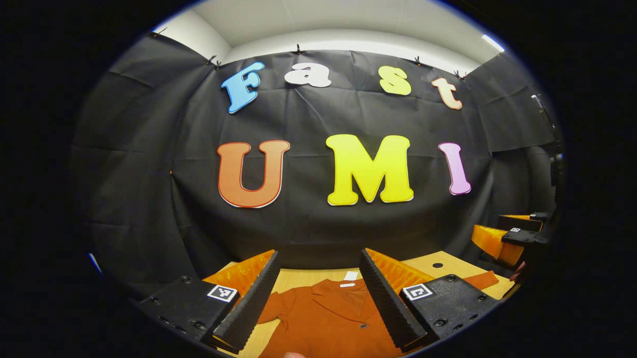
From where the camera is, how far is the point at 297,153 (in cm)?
63.7

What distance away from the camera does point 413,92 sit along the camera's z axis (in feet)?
2.115

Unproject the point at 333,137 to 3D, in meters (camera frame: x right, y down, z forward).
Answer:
(0.056, -0.186, 0.634)

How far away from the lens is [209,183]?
60.4 centimetres

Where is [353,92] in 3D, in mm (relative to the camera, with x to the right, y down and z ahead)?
(156, -451, 658)

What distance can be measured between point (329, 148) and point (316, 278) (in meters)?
0.595

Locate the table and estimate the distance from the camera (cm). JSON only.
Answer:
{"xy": [448, 263], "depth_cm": 46.5}

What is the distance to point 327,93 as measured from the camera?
0.660 metres

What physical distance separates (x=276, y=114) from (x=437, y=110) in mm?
796

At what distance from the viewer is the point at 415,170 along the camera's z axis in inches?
24.04

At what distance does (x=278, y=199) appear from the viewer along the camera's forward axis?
614 mm

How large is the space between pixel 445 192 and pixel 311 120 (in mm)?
697

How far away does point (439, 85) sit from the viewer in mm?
634

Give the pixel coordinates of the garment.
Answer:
(328,320)

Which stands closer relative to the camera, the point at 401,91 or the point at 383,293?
the point at 383,293

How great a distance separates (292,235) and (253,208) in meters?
0.194

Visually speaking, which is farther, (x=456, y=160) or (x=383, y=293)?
(x=456, y=160)

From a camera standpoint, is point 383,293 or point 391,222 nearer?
point 383,293

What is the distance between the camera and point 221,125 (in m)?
0.652
